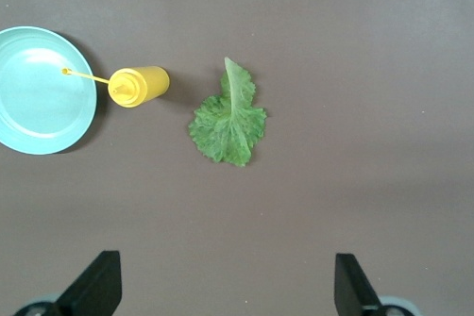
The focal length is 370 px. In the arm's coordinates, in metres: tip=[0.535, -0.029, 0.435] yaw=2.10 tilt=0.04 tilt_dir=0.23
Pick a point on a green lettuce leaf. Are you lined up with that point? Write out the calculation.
Green lettuce leaf: pixel (230, 121)
Going straight down, the gripper lands at: (248, 125)
Gap right in the image ≈ -0.028 m
Gap up in the image ≈ 0.008 m
Image right, in the arm's axes = (cos(yaw), sin(yaw)) = (cos(2.10), sin(2.10)) = (-0.505, 0.863)
Image up, in the arm's axes = (-sin(yaw), cos(yaw)) = (-0.863, -0.505)
Move = gap right × image right + gap up × image up = -0.028 × (-0.505, 0.863) + 0.008 × (-0.863, -0.505) = (0.007, -0.028) m
Goal = tip + move = (0.535, -0.029) + (0.007, -0.028) = (0.542, -0.057) m
Length of the move = √(0.007² + (-0.028)²) = 0.029 m
Lined up (within 0.02 m)? 0.029 ≥ 0.02, so no
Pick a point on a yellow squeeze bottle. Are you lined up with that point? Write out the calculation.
Yellow squeeze bottle: pixel (139, 85)
Going straight down, the gripper lands at: (248, 125)
Gap right in the image ≈ -0.128 m
Gap up in the image ≈ 0.072 m
Image right, in the arm's axes = (cos(yaw), sin(yaw)) = (cos(2.10), sin(2.10)) = (-0.505, 0.863)
Image up, in the arm's axes = (-sin(yaw), cos(yaw)) = (-0.863, -0.505)
Move = gap right × image right + gap up × image up = -0.128 × (-0.505, 0.863) + 0.072 × (-0.863, -0.505) = (0.003, -0.147) m
Goal = tip + move = (0.535, -0.029) + (0.003, -0.147) = (0.538, -0.176) m
Length of the move = √(0.003² + (-0.147)²) = 0.147 m
Lined up (within 0.02 m)? 0.147 ≥ 0.02, so no
